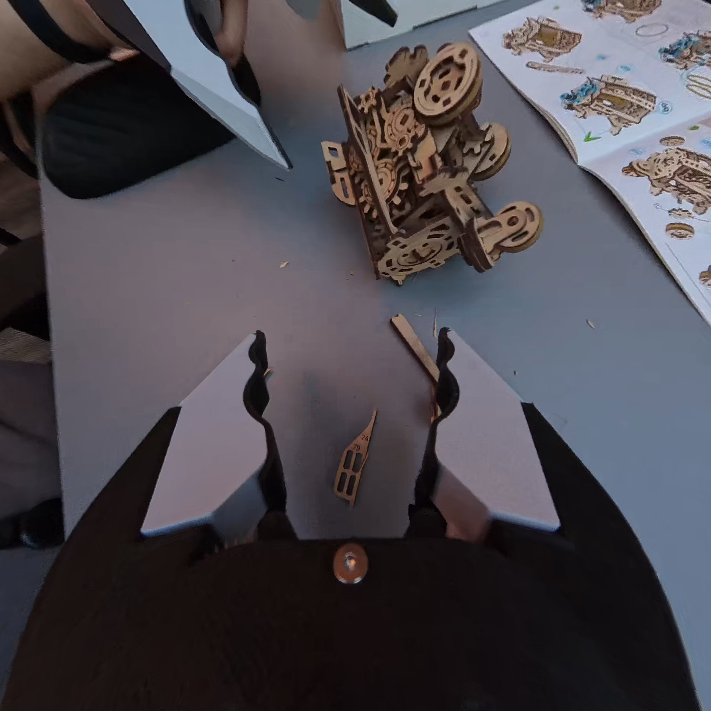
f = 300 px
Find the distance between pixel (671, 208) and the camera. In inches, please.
I'd estimate 6.6 inches.
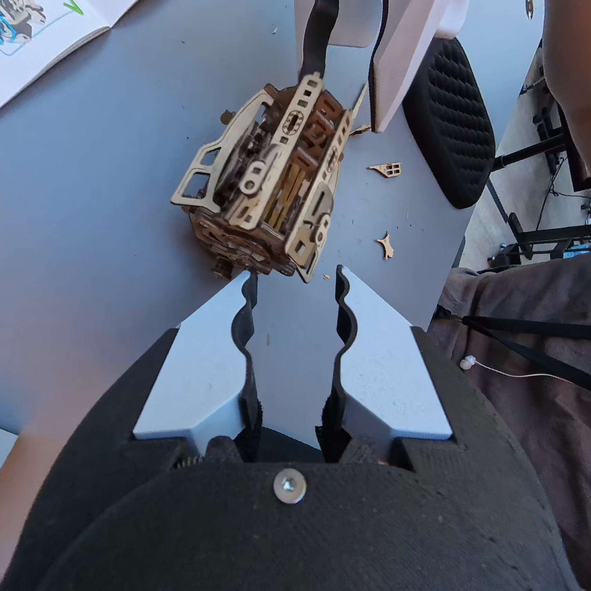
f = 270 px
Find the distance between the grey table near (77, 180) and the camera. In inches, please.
I'd estimate 5.5 inches.
